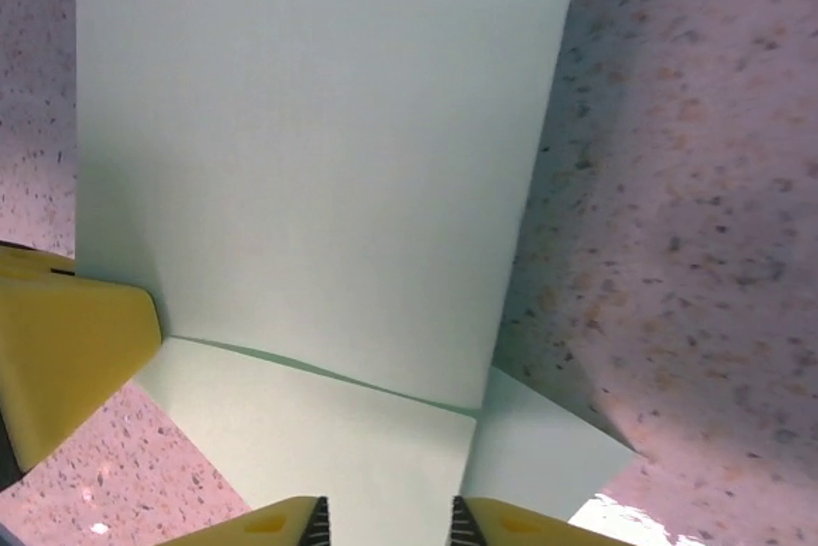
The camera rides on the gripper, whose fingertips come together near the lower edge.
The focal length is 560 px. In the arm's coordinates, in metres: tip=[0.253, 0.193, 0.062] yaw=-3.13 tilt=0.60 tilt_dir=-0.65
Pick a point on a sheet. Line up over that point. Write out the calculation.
Sheet: pixel (538, 460)
Going straight down, the gripper lands at: (494, 432)
Gap right in the picture ≈ 0.011 m
Gap up in the picture ≈ -0.005 m
Picture right, in the arm's axes = (cos(yaw), sin(yaw)) = (cos(-3.13), sin(-3.13)) = (-1.000, -0.012)
Picture up, in the arm's axes = (-sin(yaw), cos(yaw)) = (0.012, -1.000)
Move = gap right × picture right + gap up × picture up = 0.011 × (-1.000, -0.012) + (-0.005) × (0.012, -1.000) = (-0.011, 0.005) m
New position = tip + move = (0.253, 0.193) + (-0.011, 0.005) = (0.242, 0.198) m
Length of the move = √((-0.011)² + 0.005²) = 0.012 m
Lined up before the move (within 0.02 m)? 0.012 < 0.02, so yes
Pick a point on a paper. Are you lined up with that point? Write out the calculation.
Paper: pixel (310, 146)
Going straight down, the gripper lands at: (494, 432)
Gap right in the picture ≈ -0.029 m
Gap up in the picture ≈ 0.068 m
Picture right, in the arm's axes = (cos(yaw), sin(yaw)) = (cos(-3.13), sin(-3.13)) = (-1.000, -0.012)
Picture up, in the arm's axes = (-sin(yaw), cos(yaw)) = (0.012, -1.000)
Move = gap right × picture right + gap up × picture up = -0.029 × (-1.000, -0.012) + 0.068 × (0.012, -1.000) = (0.030, -0.068) m
New position = tip + move = (0.253, 0.193) + (0.030, -0.068) = (0.283, 0.125) m
Length of the move = √(0.030² + (-0.068)²) = 0.074 m
Lined up (within 0.02 m)? 0.074 ≥ 0.02, so no
